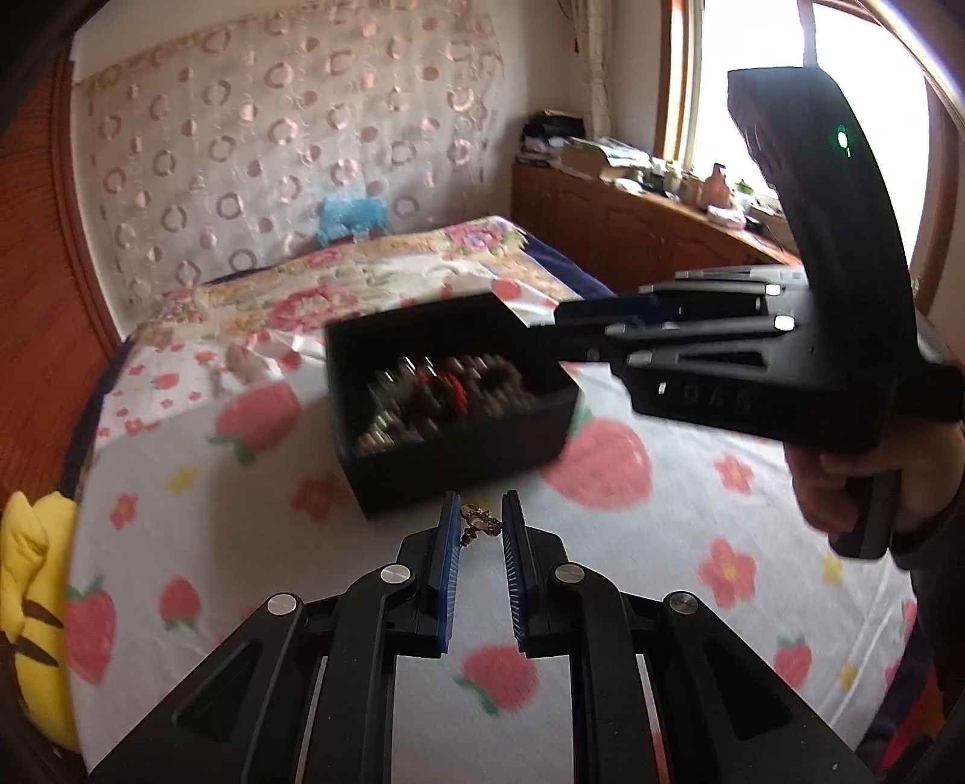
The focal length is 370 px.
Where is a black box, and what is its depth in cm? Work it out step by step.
Location: (467, 453)
Opposite edges: (334, 423), (564, 371)
Size in pixels = √((564 − 334)² + (423 − 371)²) = 236 px
True size ≈ 12.8 cm
Depth = focal length × true size / size in pixels = 370 × 12.8 / 236 = 20.1 cm
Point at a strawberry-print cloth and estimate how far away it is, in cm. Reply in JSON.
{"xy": [246, 510], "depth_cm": 19.0}
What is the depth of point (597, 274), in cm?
164.0
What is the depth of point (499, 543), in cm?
18.8
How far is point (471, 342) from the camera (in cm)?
28.2
